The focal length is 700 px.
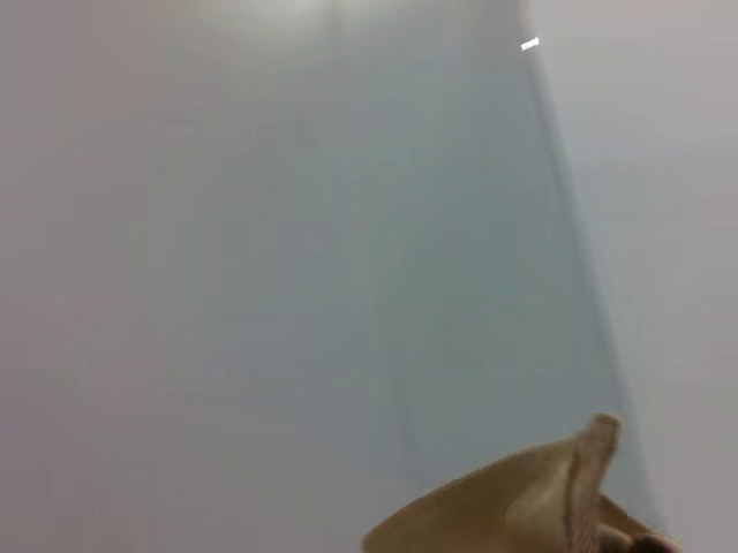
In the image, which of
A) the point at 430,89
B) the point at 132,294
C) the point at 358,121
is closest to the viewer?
the point at 132,294

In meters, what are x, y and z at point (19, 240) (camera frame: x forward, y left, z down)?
(0.426, 0.205, -0.024)

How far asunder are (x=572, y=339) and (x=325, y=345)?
403 millimetres

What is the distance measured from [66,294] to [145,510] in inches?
5.55

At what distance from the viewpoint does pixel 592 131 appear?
0.95m

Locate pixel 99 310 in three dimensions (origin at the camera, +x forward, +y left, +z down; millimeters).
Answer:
(444, 164, 19)

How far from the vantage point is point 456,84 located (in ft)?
2.79

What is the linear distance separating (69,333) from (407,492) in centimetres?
30.4

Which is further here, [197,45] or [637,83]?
[637,83]

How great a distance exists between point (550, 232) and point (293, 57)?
42.6 centimetres

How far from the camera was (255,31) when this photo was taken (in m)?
0.61

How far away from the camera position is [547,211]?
915 millimetres

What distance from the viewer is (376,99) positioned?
2.366 feet

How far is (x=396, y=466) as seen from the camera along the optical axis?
58.8 centimetres

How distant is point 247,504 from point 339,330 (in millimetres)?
166

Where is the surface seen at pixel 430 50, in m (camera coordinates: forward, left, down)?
(0.833, -0.082, -0.272)

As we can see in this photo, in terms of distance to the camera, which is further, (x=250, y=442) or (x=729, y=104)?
(x=729, y=104)

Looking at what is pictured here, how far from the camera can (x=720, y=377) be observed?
2.775 feet

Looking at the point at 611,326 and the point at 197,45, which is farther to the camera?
the point at 611,326

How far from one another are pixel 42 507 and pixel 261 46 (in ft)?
1.32

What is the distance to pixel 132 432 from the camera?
43.7 centimetres

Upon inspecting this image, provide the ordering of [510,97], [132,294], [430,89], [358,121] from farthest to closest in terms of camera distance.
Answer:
[510,97], [430,89], [358,121], [132,294]

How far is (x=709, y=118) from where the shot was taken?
90.8 cm
